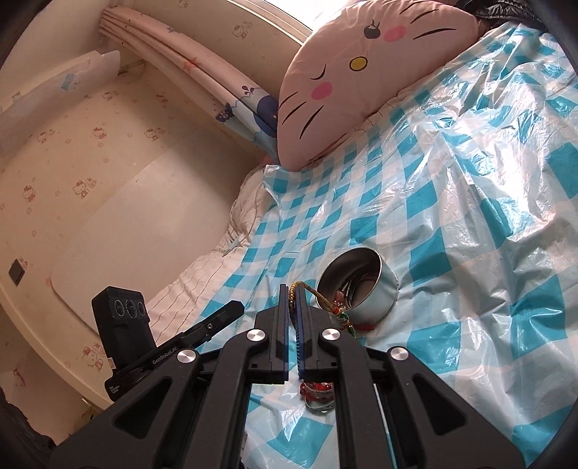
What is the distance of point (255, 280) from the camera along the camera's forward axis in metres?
0.581

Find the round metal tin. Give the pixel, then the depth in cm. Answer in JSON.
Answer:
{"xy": [383, 299], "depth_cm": 22.4}

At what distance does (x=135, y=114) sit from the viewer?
970 mm

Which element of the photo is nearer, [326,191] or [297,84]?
[326,191]

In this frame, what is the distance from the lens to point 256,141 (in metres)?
1.025

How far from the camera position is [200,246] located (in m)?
0.975

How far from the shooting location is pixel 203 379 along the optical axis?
62mm

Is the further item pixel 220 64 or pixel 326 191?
pixel 220 64

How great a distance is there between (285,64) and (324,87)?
360 millimetres

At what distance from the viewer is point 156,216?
0.892 metres

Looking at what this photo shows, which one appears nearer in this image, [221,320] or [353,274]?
[221,320]

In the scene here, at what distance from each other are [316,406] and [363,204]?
1.191ft

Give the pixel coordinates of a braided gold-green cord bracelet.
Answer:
[320, 296]

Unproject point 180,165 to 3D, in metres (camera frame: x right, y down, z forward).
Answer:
(-0.575, -0.374, 1.057)

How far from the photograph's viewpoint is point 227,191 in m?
1.177

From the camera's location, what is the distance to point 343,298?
28.3 cm

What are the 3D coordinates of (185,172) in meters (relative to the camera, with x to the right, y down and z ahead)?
(-0.540, -0.329, 1.059)

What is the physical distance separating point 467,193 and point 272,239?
56.9 cm

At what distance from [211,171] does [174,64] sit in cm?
70.1
